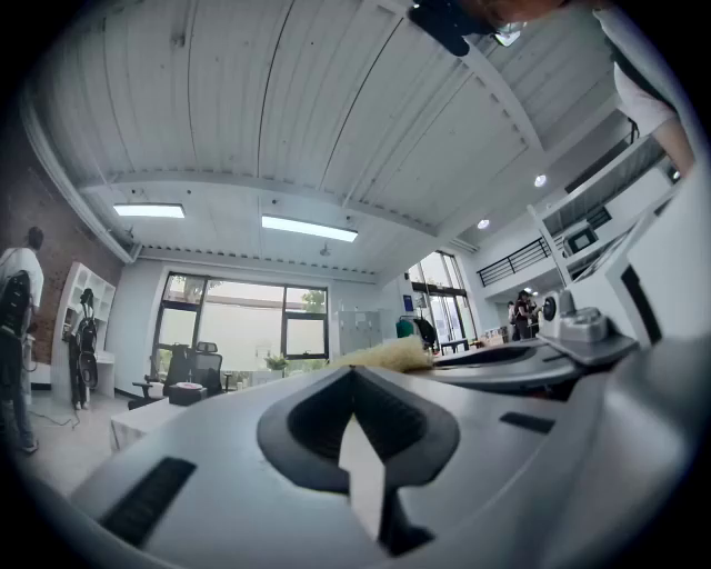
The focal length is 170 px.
Question: I want to know how far pixel x=284, y=239 is from the camera. Report lengths in m. Just the number.
Answer: 2.6

Question: Less than 4 meters between the lens and pixel x=449, y=232?
Answer: yes

Question: Please compare pixel x=446, y=330 and pixel x=318, y=248 and say which is nearer to the camera.
Answer: pixel x=318, y=248

Question: closer to camera: pixel x=330, y=240 or pixel x=400, y=311?
Answer: pixel x=330, y=240

Question: depth from camera for pixel x=271, y=333
Report lengths in m. Just the number.
Answer: 3.1

Question: Find the distance between pixel x=271, y=333 and pixel x=284, y=239. Report lengths in m. Just the number.
Answer: 1.9

